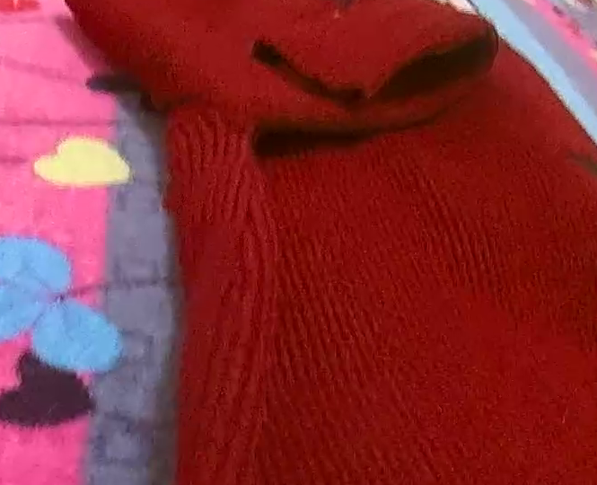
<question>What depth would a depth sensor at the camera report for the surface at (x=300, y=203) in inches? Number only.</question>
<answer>12.5</answer>
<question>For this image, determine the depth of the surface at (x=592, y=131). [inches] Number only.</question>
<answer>26.2</answer>
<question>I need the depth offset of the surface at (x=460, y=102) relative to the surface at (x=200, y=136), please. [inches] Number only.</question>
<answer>4.2</answer>
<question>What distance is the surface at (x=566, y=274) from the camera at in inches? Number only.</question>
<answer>12.7</answer>
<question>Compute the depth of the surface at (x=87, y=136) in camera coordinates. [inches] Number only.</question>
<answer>12.5</answer>
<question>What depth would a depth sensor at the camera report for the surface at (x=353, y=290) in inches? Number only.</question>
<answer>10.5</answer>
